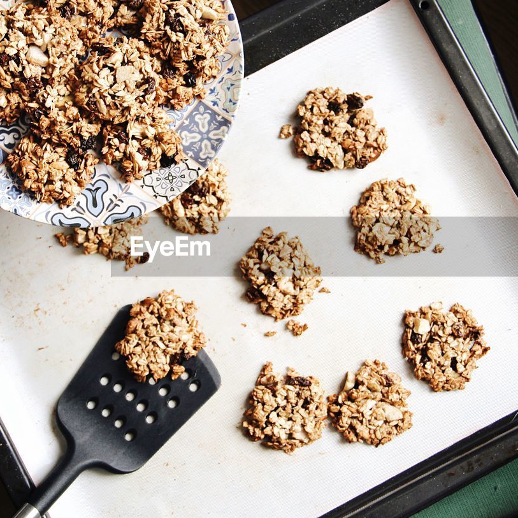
How far into the scene is the spot at (511,349), counting from the camera? [centimeters] Round it.
62cm.
I need the actual distance from the spatula handle near (52,486) to the black plastic spatula near (119,414), not the on-screen one. [centimeters] Round it.
6cm.
How far from the camera would you say the spatula handle is? [centimeters] Round it.
58cm.
Which one's nearer, the black plastic spatula or the granola cookie near (184,39)?
The granola cookie.
Depth reading at the spot at (92,137)? [centimeters] Round it.
53cm.
Say the depth of the spot at (394,64). [centimeters] Round it.
62cm.
Find the depth of the spot at (439,387). [centimeters] Round it.
61cm.
